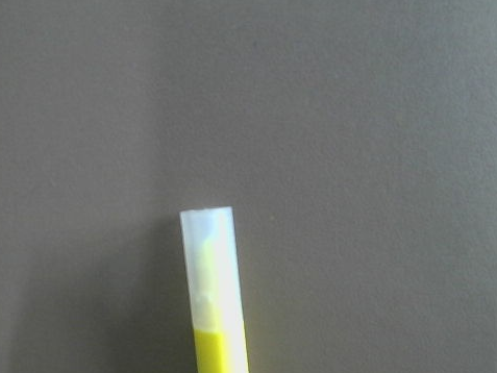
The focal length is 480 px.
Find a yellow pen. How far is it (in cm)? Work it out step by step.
Position in the image: (207, 229)
Opposite edges: (196, 347), (245, 342)
Size in pixels = sqrt((245 - 196)^2 + (347 - 342)^2) = 49 px
True size: about 1.5 cm
Distance from the camera = focal length * true size / size in pixels = 480 * 1.5 / 49 = 14.7 cm
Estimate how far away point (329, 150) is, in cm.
15.2
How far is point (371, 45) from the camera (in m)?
0.15
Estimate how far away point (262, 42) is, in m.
0.15
